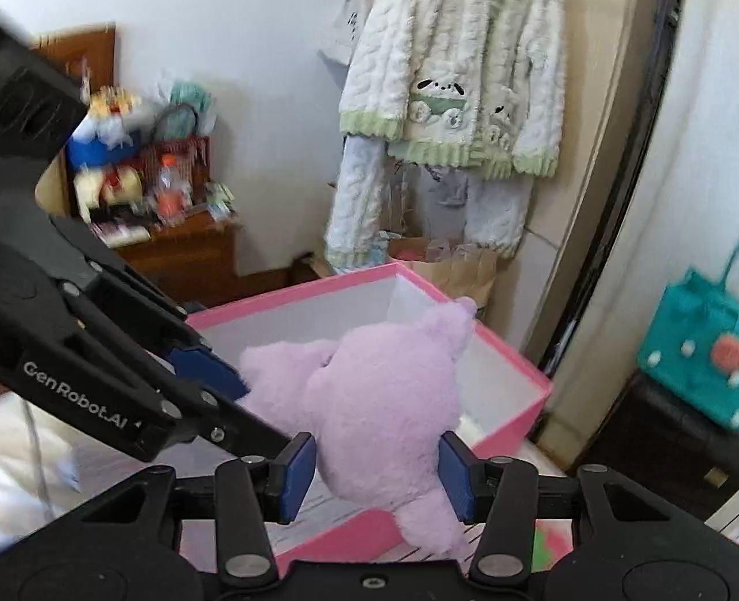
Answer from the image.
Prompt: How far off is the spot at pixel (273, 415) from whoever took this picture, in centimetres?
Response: 16.7 centimetres

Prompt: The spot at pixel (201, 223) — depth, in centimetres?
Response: 98.4 centimetres

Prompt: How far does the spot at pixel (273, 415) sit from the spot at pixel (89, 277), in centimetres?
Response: 9.4 centimetres

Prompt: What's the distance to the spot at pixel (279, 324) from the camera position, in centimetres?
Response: 36.9 centimetres

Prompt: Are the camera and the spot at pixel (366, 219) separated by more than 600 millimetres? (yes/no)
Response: yes

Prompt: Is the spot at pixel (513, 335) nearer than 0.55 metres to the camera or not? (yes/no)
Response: no

